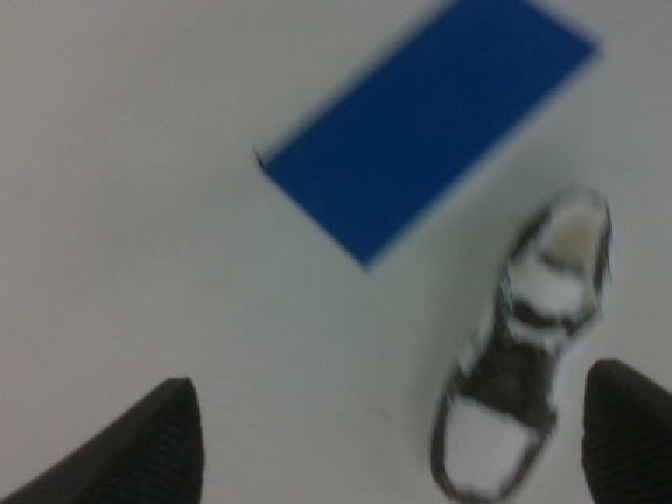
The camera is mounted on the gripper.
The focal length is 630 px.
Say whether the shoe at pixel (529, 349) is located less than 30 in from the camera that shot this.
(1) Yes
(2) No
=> 1
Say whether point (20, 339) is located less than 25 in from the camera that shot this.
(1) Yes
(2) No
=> 1
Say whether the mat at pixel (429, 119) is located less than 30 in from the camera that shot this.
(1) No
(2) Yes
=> 2
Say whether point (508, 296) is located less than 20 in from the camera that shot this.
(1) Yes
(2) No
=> 1
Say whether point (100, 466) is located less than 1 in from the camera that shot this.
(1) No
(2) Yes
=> 1
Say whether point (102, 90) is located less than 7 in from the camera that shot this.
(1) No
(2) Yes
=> 1
